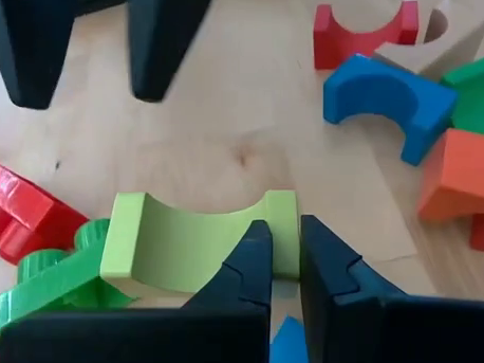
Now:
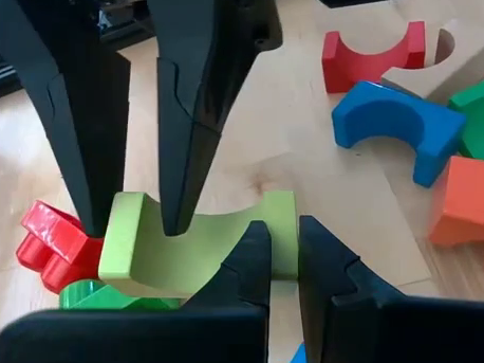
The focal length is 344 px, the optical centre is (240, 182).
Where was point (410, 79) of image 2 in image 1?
[404, 55]
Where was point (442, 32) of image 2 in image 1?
[434, 12]
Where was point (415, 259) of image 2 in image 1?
[402, 235]
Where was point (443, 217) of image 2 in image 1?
[438, 188]
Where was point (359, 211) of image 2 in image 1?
[346, 186]
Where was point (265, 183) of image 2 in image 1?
[249, 156]
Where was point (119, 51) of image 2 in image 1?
[89, 17]
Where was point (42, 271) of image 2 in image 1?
out of view
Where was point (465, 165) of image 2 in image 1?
[462, 137]
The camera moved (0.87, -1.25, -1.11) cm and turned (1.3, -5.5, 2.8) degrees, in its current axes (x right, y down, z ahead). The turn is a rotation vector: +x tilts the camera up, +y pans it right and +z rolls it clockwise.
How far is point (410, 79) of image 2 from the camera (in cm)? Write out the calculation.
Match in image 1: (404, 55)
Lens distortion: small
With the camera's turn undone = (404, 55) rotated by (-1.3, 5.5, -2.8) degrees = (438, 49)
Disparity in y = 49 - 79 = -30 px
Pixels from centre = 49 - 182 = -133 px
Depth = (focal length × move down - pixels from centre × move ahead) / disparity = (344 × (-1.25) - (-133) × (-1.11)) / (-30) = (-430 - 147.63) / (-30) = -577.63 / (-30) = 19.3 cm
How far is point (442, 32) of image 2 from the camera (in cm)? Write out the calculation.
Match in image 1: (434, 12)
Lens distortion: small
With the camera's turn undone = (434, 12) rotated by (-1.3, 5.5, -2.8) degrees = (468, 1)
Disparity in y = 1 - 32 = -31 px
Pixels from centre = 1 - 182 = -181 px
Depth = (focal length × move down - pixels from centre × move ahead) / disparity = (344 × (-1.25) - (-181) × (-1.11)) / (-31) = (-430 - 200.91) / (-31) = -630.91 / (-31) = 20.4 cm
